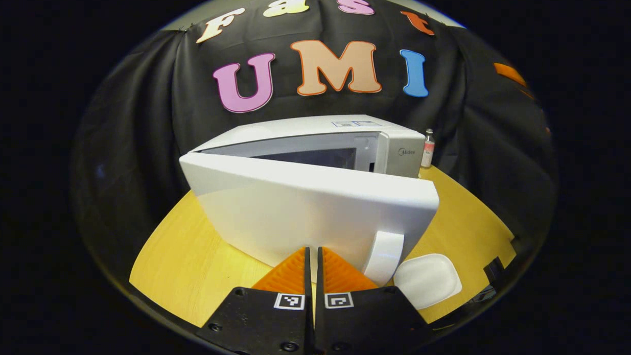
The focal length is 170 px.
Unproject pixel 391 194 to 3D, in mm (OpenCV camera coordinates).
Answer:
(48, 12, 96)

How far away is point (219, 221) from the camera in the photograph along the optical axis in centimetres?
23.6

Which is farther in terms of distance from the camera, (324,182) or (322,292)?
(324,182)

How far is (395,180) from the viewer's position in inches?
4.22

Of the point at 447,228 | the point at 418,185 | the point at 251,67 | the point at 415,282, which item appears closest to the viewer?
the point at 418,185

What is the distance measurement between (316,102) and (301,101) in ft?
0.192

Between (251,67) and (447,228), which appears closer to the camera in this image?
(447,228)

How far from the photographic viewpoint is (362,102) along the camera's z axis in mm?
582

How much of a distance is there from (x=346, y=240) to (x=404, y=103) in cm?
72.7

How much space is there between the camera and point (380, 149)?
23.4 cm

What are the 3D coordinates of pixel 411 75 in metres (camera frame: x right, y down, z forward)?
(0.431, -0.520, 0.492)

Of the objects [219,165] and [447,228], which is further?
[447,228]

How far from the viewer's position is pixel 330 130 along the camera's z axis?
9.29 inches

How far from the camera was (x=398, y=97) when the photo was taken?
563 millimetres

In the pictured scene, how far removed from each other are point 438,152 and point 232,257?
1.048m

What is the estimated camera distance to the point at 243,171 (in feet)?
0.454

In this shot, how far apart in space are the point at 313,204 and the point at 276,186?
34 millimetres

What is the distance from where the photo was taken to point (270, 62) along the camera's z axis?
475mm

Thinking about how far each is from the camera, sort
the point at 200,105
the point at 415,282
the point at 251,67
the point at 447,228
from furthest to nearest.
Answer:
1. the point at 200,105
2. the point at 251,67
3. the point at 447,228
4. the point at 415,282

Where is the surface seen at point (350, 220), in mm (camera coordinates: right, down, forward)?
(26, 36, 115)

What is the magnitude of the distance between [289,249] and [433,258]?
11.22 inches

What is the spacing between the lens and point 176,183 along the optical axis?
62.1 cm

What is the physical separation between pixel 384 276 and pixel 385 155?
18.8cm
